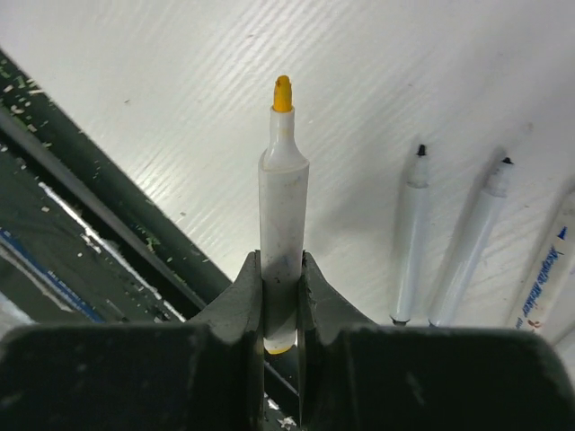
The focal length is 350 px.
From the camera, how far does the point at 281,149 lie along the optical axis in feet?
0.278

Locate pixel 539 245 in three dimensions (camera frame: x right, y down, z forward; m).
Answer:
(0.101, 0.012, 0.139)

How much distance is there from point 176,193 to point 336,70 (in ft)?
0.322

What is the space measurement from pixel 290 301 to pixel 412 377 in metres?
0.087

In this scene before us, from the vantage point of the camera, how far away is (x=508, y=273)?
148 mm

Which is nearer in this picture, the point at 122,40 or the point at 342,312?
the point at 342,312

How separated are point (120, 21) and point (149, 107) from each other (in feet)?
0.119

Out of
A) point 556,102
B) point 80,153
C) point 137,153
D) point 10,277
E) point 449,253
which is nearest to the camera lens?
point 556,102

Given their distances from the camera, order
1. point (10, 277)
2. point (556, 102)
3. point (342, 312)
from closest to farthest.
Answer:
point (342, 312), point (556, 102), point (10, 277)

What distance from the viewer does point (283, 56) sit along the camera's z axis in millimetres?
136

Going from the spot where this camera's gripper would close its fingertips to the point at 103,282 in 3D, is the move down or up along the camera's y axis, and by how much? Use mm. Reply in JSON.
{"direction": "down", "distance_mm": 25}

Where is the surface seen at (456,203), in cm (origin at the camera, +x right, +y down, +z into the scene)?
(6.8, -0.5, 14.1)

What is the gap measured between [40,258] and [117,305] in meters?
0.058

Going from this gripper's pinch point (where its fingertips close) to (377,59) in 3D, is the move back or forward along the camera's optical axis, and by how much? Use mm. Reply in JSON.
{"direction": "back", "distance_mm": 23}

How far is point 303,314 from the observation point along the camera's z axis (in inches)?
3.85

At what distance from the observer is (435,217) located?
14.6 centimetres

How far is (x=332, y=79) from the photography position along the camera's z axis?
0.134 meters

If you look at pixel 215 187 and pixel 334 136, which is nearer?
pixel 334 136

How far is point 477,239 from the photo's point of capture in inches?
5.55

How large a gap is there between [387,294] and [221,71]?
126 millimetres

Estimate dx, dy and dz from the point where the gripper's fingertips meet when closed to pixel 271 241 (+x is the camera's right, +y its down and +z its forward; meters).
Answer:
(-0.003, -0.010, -0.051)

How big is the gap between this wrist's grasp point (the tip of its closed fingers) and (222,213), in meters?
0.044

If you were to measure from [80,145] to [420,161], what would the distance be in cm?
18.3

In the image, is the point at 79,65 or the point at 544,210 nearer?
the point at 544,210

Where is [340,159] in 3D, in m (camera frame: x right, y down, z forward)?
(0.022, -0.024, 0.146)

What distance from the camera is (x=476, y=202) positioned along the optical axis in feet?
0.450

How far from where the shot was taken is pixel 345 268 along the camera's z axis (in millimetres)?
169
